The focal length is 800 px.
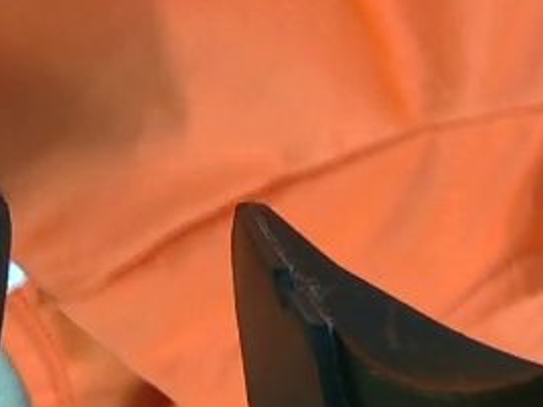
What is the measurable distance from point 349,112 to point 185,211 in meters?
0.046

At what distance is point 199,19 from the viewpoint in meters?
0.162

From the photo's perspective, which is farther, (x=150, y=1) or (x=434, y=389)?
(x=150, y=1)

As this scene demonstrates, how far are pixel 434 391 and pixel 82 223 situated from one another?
12.8 cm

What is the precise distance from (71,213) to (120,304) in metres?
0.032

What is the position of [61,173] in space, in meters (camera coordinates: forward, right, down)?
(0.166, -0.045, -0.006)

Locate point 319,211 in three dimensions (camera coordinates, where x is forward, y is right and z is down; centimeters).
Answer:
(21.7, 1.2, 0.2)

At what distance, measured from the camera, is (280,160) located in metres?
0.193

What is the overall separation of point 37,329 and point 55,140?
0.069 meters

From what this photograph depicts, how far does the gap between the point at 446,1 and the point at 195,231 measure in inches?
3.19

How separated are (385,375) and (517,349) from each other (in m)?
0.270

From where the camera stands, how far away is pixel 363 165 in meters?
0.215

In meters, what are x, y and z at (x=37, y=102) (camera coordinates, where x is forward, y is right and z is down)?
(0.154, -0.047, -0.020)

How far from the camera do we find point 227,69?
0.563 ft

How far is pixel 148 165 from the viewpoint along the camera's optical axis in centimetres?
17.4

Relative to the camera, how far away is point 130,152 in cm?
17.1

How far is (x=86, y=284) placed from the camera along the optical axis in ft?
0.608

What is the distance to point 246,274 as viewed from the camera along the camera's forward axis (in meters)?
0.135

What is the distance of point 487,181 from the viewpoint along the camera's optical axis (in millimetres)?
248
